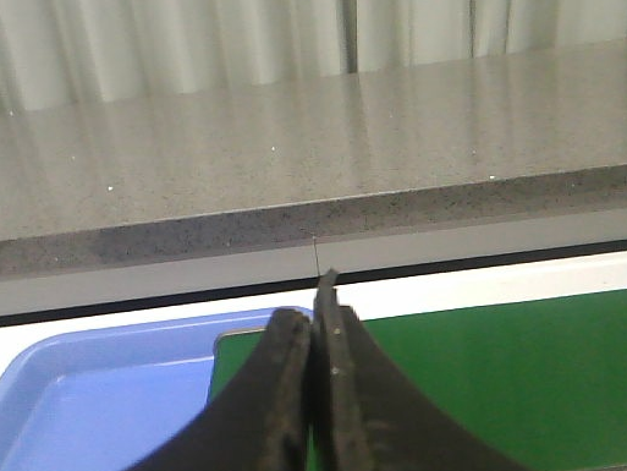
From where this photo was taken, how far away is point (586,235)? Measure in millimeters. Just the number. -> 615
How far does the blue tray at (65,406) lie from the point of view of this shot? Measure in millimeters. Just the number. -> 491
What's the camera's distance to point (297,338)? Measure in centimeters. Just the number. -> 10.2
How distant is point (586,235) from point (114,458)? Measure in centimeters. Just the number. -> 48.2
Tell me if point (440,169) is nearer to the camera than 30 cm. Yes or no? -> no
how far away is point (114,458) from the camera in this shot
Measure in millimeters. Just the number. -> 433
